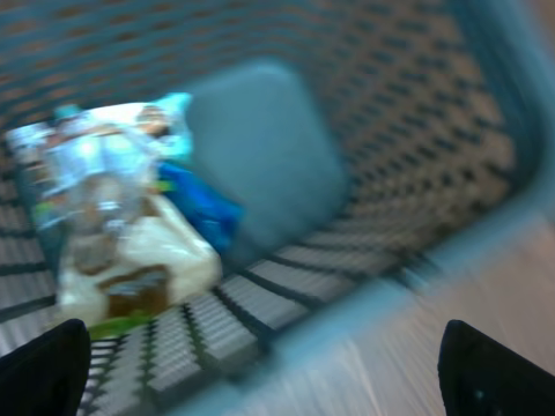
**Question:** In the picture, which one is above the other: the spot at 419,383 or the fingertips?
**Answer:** the fingertips

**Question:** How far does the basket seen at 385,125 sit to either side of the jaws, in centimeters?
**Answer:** 13.2 centimeters right

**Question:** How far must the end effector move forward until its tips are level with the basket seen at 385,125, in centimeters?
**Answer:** 32.0 centimeters

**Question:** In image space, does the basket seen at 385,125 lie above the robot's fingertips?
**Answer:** yes

